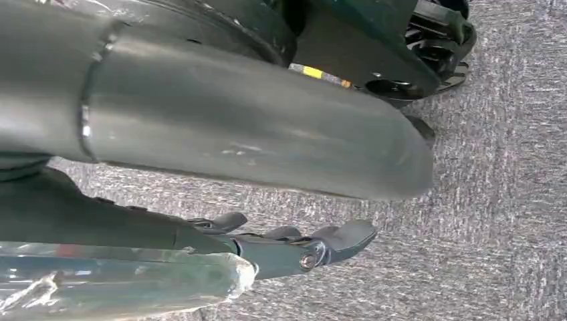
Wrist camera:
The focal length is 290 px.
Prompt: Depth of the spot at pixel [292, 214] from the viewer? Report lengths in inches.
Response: around 16.1 in

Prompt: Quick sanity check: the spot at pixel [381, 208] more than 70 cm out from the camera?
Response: nope

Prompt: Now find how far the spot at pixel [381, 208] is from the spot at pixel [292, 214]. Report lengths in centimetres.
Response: around 12.0 cm

